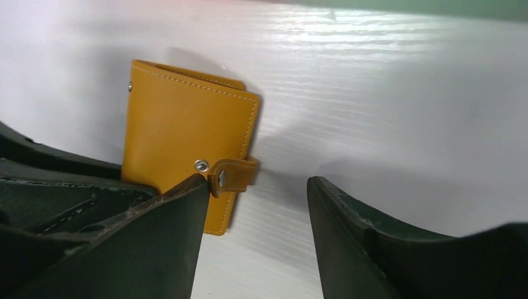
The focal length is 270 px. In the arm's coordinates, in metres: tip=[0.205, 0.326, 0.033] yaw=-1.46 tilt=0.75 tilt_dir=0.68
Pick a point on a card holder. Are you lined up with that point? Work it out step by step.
Card holder: pixel (193, 110)
Where the gripper would land if lowered vertically: (273, 169)
Offset right in the image ≈ -0.042 m
Offset up in the image ≈ 0.037 m
Image right, in the arm's axes = (cos(yaw), sin(yaw)) = (cos(-1.46), sin(-1.46)) = (0.111, -0.994)
Image up, in the arm's axes = (-sin(yaw), cos(yaw)) = (0.994, 0.111)
Move = offset right × image right + offset up × image up = -0.042 × (0.111, -0.994) + 0.037 × (0.994, 0.111) = (0.032, 0.046) m
Goal = tip + move = (0.205, 0.326) + (0.032, 0.046) = (0.237, 0.372) m
Distance to move = √(0.032² + 0.046²) = 0.056 m
Lined up (within 0.02 m)? 0.056 ≥ 0.02, so no
